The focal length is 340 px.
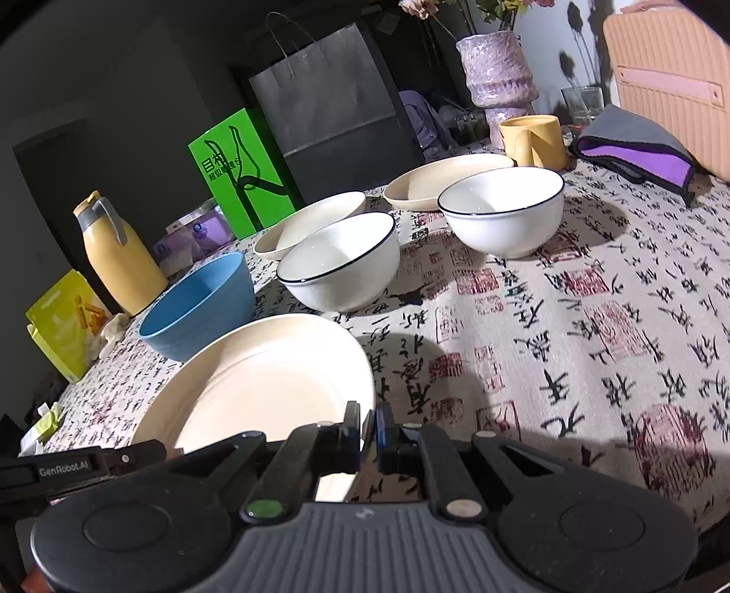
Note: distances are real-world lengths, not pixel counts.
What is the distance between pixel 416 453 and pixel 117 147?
375.7 centimetres

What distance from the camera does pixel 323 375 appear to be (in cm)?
19.4

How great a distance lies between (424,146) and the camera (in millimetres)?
1144

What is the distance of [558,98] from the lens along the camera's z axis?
83.9 centimetres

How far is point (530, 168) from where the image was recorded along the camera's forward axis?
281mm

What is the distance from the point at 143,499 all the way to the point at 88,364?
807 millimetres

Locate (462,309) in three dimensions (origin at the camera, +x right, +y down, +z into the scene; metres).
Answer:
(0.074, -0.015, 0.255)

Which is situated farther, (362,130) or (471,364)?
(362,130)

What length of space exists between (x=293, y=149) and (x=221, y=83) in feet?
10.322

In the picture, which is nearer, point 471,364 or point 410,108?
point 471,364

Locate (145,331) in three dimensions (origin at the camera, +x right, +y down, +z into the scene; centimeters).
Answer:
(-25.4, 0.2, 33.0)

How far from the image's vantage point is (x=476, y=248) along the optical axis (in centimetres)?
27.8

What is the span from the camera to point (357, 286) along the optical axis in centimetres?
27.3

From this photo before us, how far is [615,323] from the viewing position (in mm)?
183

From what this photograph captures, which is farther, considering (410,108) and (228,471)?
(410,108)

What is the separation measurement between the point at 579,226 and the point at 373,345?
23.8 cm

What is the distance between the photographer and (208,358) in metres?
0.232
